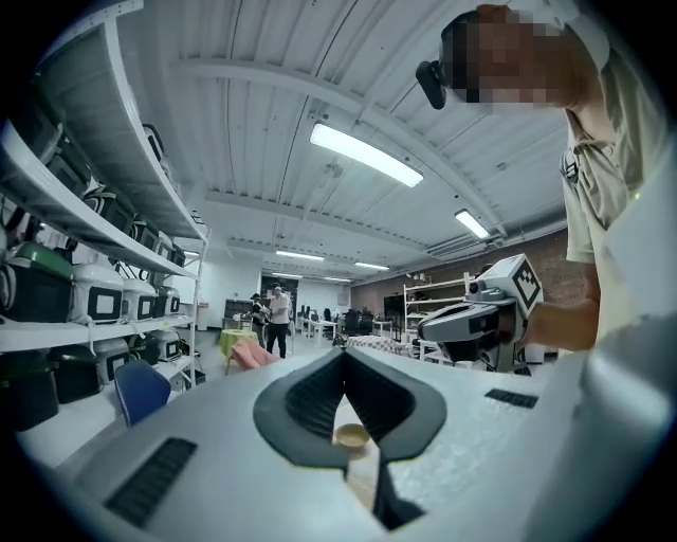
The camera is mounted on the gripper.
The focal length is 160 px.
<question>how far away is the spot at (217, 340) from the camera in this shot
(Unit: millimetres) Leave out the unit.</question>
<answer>3487</answer>
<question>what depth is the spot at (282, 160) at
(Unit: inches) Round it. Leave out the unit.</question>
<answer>67</answer>
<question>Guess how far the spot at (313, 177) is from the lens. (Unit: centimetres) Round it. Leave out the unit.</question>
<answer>199</answer>
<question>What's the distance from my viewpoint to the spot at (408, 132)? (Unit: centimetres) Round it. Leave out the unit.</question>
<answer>113</answer>
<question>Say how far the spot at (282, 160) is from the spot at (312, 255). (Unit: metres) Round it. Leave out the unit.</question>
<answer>2.49</answer>
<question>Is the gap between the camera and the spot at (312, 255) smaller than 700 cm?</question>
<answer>Yes</answer>
